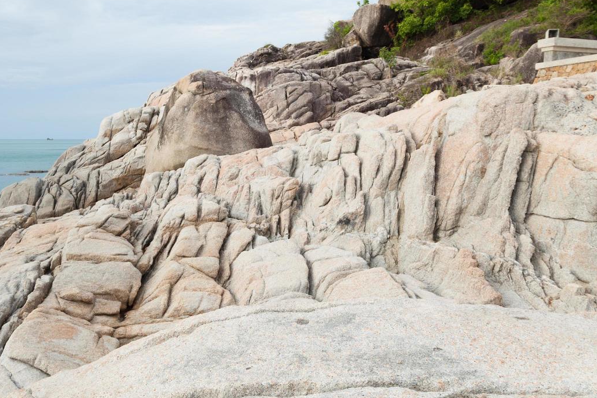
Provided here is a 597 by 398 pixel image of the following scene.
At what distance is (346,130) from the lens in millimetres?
17654

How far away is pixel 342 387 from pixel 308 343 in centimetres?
110

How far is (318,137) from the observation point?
58.0 ft

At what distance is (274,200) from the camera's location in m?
15.1

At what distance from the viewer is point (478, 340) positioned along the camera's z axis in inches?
252

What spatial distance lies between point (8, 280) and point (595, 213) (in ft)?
52.2

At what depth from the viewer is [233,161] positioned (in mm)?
17678

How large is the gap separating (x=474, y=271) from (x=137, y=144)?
21.0 m

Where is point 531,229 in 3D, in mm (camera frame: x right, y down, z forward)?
(6567, 869, 13305)

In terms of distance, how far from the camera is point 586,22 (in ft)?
98.8

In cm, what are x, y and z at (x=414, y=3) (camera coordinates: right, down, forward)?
(1128, -1943, 4508)

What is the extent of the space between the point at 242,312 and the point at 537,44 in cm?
2208

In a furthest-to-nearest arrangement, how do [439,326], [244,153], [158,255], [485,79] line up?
1. [485,79]
2. [244,153]
3. [158,255]
4. [439,326]

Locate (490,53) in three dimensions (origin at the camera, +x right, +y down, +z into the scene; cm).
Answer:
(1436, -1108, 3506)

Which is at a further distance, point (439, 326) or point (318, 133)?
point (318, 133)

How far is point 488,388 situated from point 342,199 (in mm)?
9651

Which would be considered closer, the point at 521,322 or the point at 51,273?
the point at 521,322

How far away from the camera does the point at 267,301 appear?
9459 millimetres

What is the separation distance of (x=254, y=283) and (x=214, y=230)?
277cm

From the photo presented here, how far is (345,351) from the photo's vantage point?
20.0ft

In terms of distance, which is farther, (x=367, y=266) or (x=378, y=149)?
(x=378, y=149)

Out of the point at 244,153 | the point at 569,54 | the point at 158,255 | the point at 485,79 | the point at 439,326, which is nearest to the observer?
the point at 439,326

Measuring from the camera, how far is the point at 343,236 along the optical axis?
13.8 m
